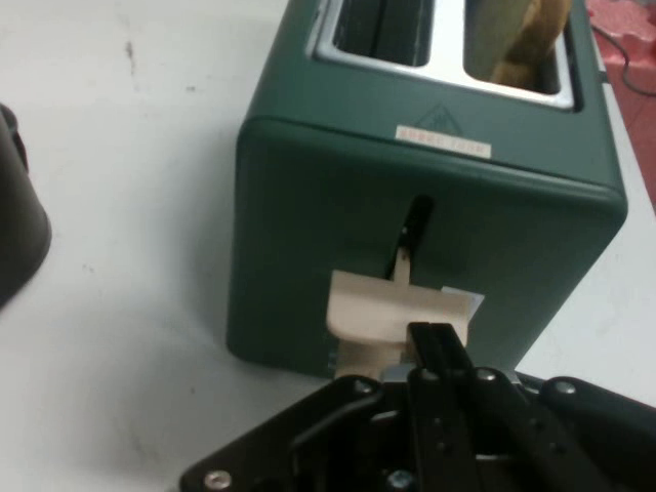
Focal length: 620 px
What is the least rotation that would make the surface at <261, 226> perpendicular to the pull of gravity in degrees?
89
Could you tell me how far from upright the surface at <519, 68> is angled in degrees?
8
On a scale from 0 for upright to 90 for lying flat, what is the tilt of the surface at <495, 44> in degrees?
11
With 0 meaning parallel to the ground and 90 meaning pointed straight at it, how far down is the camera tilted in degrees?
50
